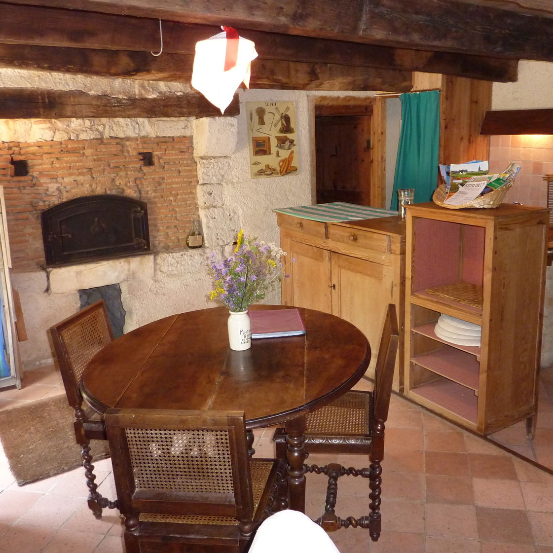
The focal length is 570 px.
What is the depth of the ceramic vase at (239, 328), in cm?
223.6
